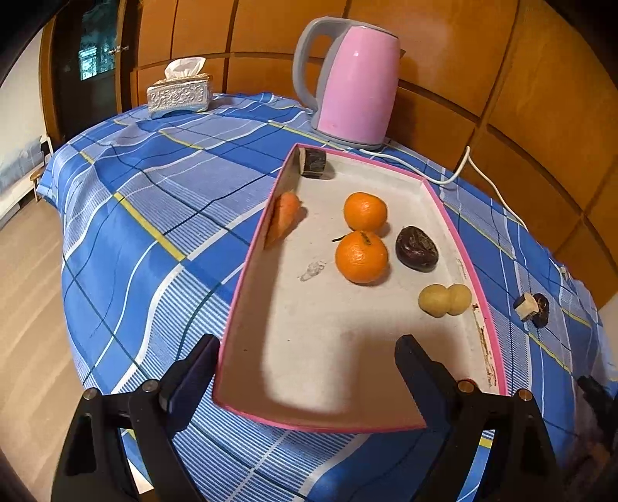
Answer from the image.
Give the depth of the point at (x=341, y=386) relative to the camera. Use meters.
0.129 meters.
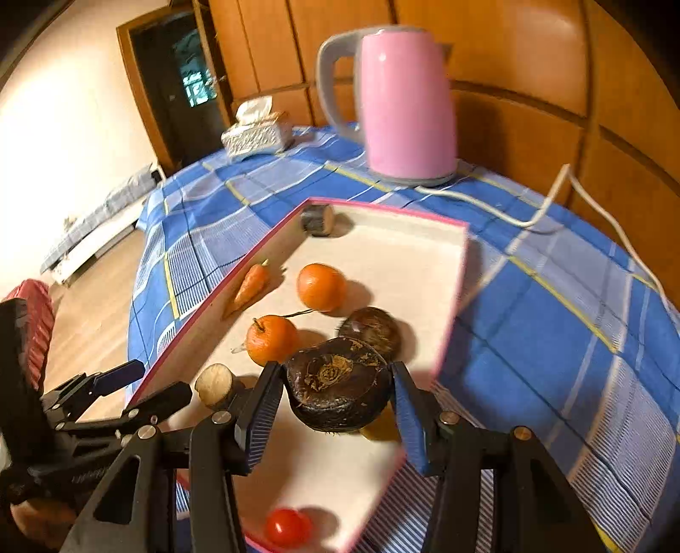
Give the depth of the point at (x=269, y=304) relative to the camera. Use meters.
0.234 meters.
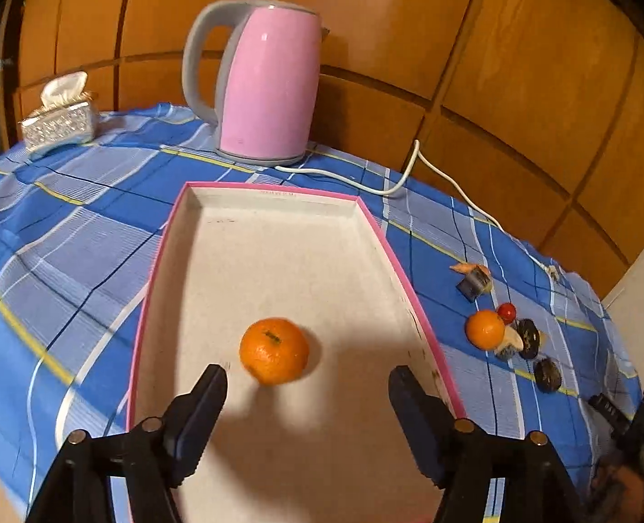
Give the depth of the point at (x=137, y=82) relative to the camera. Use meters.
0.486 meters.
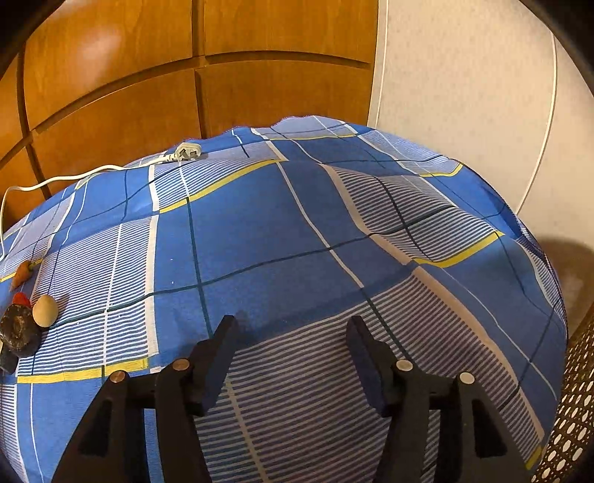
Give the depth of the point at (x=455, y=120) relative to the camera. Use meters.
0.279 meters.
